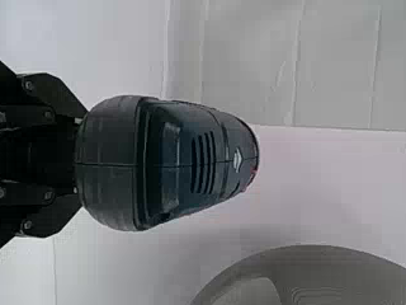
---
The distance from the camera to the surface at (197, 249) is thirty-one centimetres.
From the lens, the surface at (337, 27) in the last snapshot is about eighty-two centimetres away.
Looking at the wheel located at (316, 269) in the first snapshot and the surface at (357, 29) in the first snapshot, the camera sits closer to the wheel located at (316, 269) in the first snapshot.
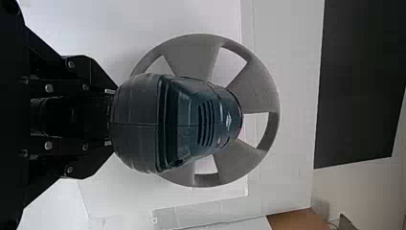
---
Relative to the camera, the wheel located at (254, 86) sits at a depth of thirty-five centimetres.
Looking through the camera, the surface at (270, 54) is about one hundred two centimetres away.
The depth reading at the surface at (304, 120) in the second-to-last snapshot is eighty-five centimetres.
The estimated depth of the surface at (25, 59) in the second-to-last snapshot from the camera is twenty-seven centimetres.
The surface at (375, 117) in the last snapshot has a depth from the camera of one hundred twenty-five centimetres.
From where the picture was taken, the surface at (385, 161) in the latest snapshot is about one hundred thirty-six centimetres away.
